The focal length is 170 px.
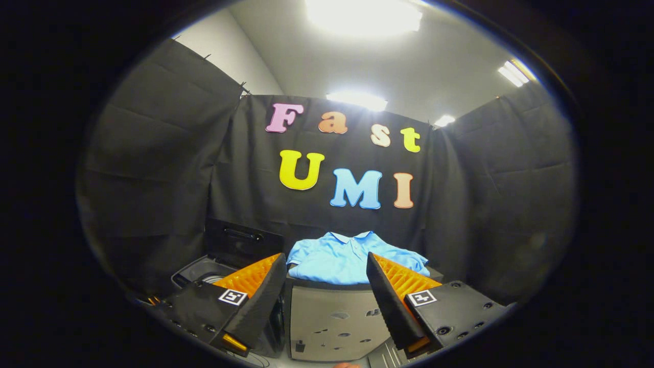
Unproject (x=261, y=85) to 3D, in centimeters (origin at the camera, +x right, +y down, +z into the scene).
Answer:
(-91.3, -158.1, 161.8)

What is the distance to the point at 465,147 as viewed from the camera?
0.882m

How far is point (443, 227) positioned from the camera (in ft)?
3.124

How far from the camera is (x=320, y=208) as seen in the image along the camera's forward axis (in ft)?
3.814

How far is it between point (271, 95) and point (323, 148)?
77.5 centimetres

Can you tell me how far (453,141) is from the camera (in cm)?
100.1

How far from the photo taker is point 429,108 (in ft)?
7.700

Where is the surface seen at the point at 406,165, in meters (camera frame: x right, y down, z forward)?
(0.583, -0.229, 1.207)

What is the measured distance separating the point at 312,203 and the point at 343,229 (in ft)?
1.003

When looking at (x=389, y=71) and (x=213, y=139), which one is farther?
(x=389, y=71)

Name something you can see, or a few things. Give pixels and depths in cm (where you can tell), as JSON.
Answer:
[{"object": "blue shirt", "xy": [343, 258], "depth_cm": 40.4}, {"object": "grey cabinet", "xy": [331, 320]}, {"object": "washer", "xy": [202, 270], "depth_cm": 46.1}, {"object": "black cloth wall", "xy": [154, 153]}]

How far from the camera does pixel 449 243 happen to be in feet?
2.823

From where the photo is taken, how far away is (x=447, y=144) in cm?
107.0

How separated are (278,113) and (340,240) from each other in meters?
1.206

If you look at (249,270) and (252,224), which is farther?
(252,224)

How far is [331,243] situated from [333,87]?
280.3cm

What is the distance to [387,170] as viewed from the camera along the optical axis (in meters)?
1.189

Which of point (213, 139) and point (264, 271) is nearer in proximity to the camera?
point (264, 271)
